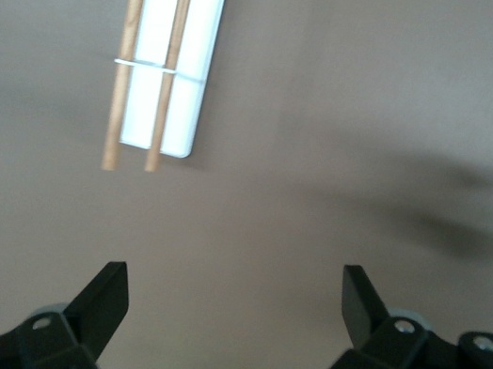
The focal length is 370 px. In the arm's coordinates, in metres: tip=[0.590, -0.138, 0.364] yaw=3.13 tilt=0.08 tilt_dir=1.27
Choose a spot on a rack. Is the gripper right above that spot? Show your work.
Rack: at (166, 59)
Spot straight below the gripper: (257, 150)
Error right in the picture ≈ -0.094 m
Error up in the picture ≈ 0.122 m
Picture right, in the arm's axes = (cos(yaw), sin(yaw)) = (cos(3.13), sin(3.13)) = (-1.000, 0.012)
Picture up, in the arm's axes = (-sin(yaw), cos(yaw)) = (-0.012, -1.000)
Move = error right · picture right + error up · picture up = -0.094 · (-1.000, 0.012) + 0.122 · (-0.012, -1.000) = (0.093, -0.123) m
Goal = tip + move = (0.590, -0.138) + (0.093, -0.123) = (0.683, -0.261) m
Length of the move = √(0.093² + (-0.123)²) = 0.154 m
Lined up (within 0.02 m)? 0.154 ≥ 0.02, so no
